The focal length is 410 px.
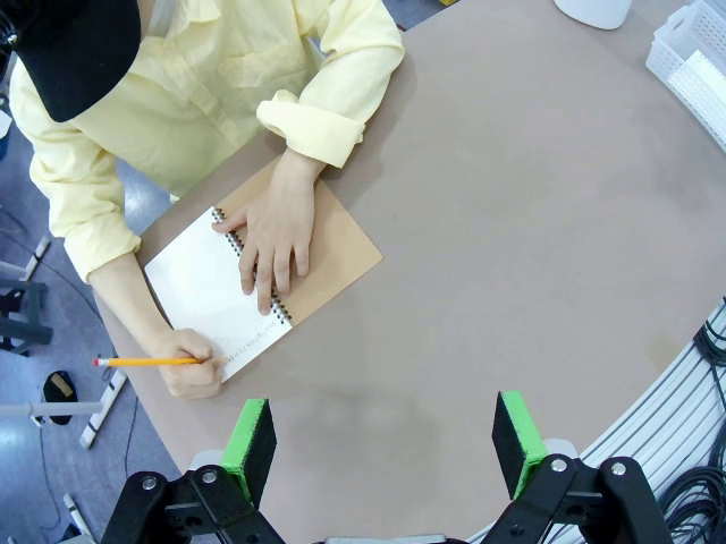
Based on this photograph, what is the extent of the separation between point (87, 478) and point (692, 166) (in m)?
2.304

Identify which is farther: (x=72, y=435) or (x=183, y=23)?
(x=72, y=435)

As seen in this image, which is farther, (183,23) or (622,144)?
(622,144)

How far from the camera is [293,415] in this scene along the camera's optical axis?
476 millimetres

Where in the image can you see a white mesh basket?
(692, 62)

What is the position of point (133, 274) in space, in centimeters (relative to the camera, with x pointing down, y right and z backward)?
(-0.3, -32.0, -51.5)

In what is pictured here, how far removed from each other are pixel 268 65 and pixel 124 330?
45.2 cm

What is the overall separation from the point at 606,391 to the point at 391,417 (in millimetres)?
258

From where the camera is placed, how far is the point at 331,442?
46.1 cm

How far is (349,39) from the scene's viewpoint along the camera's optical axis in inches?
18.32

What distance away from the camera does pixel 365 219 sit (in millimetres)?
504

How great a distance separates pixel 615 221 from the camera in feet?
1.463

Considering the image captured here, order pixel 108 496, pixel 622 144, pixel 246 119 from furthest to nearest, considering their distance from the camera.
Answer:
pixel 108 496
pixel 246 119
pixel 622 144

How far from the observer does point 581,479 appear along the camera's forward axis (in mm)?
86

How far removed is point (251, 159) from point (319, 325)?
0.255 m

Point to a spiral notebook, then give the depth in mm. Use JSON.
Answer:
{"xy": [210, 289], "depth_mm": 521}

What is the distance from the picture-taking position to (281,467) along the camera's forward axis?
46.6 centimetres

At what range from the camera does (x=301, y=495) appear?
455 mm

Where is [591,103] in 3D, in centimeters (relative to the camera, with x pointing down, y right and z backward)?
(-24.3, 32.2, -47.8)

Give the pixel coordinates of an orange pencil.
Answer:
(149,360)
